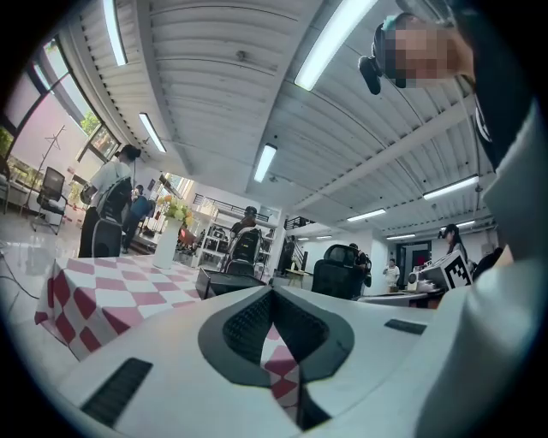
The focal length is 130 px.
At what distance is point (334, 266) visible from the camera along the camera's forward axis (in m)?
0.971

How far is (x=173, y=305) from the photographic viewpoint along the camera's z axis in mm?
246

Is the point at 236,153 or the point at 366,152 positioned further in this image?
the point at 236,153

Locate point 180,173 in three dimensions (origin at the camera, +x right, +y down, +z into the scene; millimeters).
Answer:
(-3338, -1594, 3826)

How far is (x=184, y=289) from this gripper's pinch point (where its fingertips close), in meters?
0.457

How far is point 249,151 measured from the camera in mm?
2584

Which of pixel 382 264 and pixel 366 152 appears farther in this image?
pixel 382 264

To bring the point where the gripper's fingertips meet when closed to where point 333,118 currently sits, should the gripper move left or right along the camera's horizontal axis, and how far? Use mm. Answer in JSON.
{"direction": "right", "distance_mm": 837}

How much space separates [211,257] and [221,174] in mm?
2719

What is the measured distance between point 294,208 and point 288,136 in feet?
9.180

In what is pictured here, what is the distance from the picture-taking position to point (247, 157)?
2780 mm

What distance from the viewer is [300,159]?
8.203 ft

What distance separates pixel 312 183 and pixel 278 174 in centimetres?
89.2

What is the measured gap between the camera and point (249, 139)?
2262 millimetres

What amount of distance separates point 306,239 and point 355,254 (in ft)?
17.137

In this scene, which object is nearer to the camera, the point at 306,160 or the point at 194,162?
the point at 306,160

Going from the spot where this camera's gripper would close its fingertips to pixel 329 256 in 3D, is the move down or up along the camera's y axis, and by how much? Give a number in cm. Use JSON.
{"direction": "down", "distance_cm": 28.2}

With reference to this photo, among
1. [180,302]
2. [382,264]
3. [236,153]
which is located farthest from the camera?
[382,264]

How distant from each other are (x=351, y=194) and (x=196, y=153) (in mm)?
4277

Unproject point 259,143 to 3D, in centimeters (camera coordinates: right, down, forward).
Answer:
(-28.4, -133.6, 209.7)

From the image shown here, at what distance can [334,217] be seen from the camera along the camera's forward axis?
480.6 cm

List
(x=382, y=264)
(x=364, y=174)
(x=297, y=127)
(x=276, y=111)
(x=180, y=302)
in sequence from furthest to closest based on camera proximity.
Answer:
(x=382, y=264), (x=364, y=174), (x=297, y=127), (x=276, y=111), (x=180, y=302)

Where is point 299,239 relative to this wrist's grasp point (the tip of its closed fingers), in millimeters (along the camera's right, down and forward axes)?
(1175, 1007, 6081)

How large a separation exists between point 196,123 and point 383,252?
7.735 metres

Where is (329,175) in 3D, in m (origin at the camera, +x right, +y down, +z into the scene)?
(1.240, -0.977, 2.754)

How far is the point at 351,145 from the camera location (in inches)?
72.19

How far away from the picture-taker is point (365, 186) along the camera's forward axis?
2.722 meters
